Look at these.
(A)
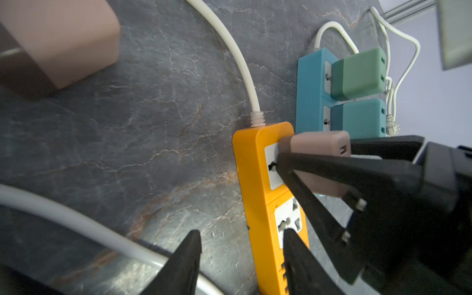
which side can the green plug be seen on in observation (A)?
right
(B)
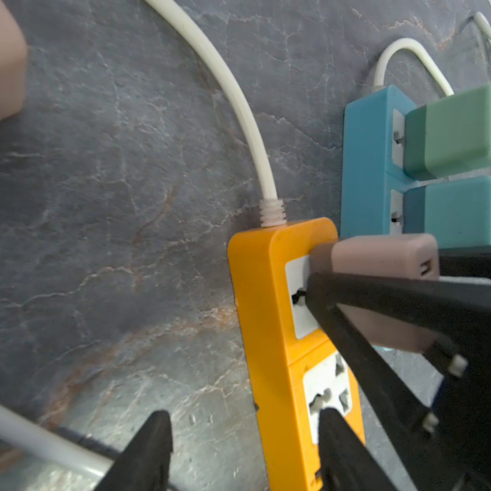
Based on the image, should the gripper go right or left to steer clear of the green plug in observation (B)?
left
